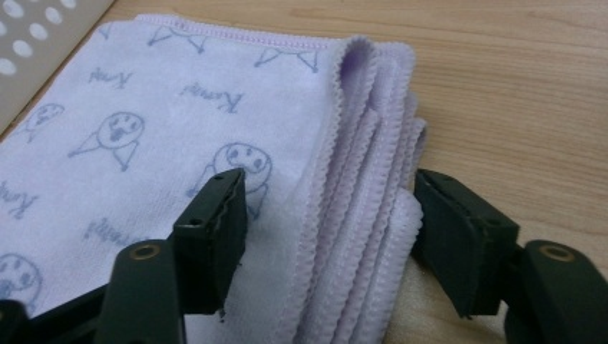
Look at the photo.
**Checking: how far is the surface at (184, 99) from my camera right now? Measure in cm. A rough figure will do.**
Approximately 12 centimeters

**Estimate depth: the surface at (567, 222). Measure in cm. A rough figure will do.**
Approximately 10 centimeters

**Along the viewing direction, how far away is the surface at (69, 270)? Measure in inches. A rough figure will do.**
Approximately 4 inches

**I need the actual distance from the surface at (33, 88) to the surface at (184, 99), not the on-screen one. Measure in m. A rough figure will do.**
Approximately 0.15 meters

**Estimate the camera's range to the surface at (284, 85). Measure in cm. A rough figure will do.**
Approximately 12 centimeters

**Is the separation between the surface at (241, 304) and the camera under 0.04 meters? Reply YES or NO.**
NO

